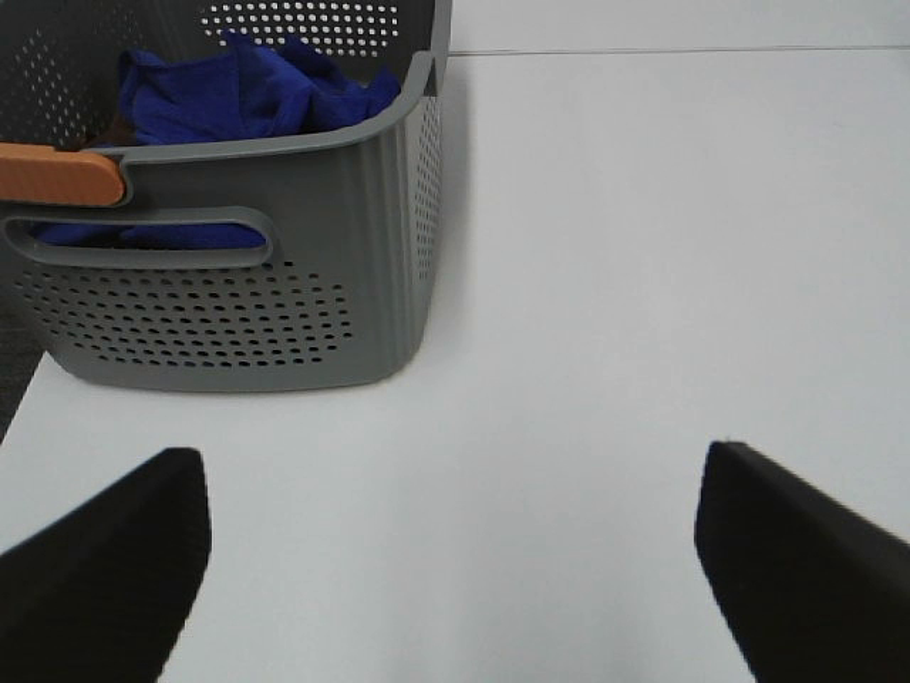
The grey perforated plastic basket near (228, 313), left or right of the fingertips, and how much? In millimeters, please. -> Left: 112 mm.
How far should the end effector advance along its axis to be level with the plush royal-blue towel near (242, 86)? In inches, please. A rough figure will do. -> 14 in.
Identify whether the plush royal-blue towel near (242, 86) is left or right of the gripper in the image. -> Left.
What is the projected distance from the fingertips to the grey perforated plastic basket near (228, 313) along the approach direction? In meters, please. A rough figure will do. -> 0.24 m.
